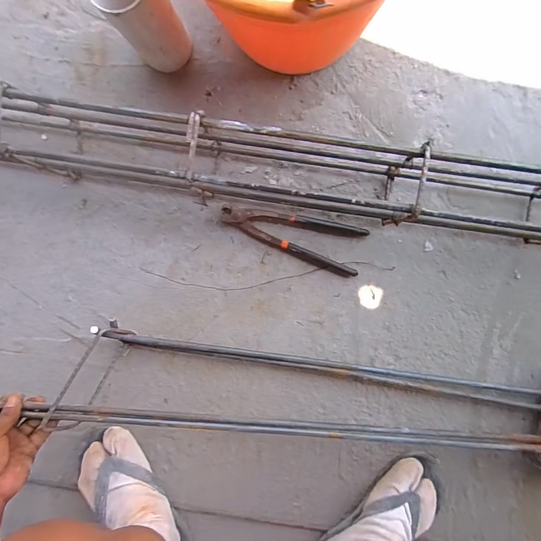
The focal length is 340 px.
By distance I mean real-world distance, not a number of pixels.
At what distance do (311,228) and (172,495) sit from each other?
1.605ft

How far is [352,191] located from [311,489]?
1.592ft

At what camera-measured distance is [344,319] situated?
543mm

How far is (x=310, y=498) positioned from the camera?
56.5 cm

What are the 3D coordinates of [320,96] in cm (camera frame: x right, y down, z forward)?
(7.5, -25.9, 51.4)

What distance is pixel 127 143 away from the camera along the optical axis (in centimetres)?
53.1

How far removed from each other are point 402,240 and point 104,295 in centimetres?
47.9

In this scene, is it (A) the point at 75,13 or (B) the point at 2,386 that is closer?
(A) the point at 75,13

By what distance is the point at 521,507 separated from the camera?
1.820ft

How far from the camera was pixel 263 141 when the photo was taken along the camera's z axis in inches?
17.29

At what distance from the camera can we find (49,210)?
544 millimetres

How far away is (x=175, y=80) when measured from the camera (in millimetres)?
522

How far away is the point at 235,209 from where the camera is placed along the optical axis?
51.5 centimetres

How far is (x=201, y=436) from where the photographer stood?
1.841 feet

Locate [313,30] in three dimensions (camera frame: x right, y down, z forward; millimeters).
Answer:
(59, -324, 466)

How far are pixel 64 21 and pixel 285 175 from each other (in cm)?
40.5

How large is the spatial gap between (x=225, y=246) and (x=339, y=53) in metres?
0.327

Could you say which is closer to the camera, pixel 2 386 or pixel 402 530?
pixel 402 530

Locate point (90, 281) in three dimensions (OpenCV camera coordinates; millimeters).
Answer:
(-289, 18, 552)

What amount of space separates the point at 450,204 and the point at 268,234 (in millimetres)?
281
